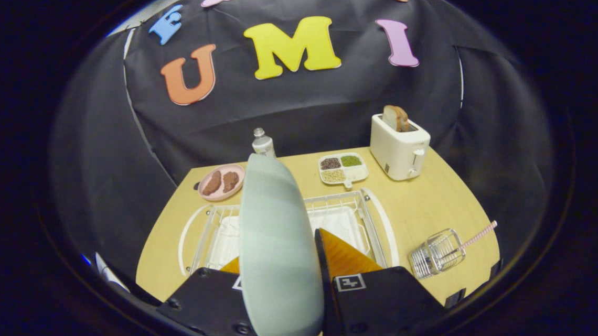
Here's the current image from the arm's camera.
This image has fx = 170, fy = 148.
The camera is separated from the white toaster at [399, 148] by 416 mm.
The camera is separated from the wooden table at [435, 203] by 386 mm.
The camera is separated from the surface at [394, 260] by 203 mm.
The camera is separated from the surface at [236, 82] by 594 mm.
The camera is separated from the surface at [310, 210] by 444 mm.
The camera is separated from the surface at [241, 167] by 668 mm.
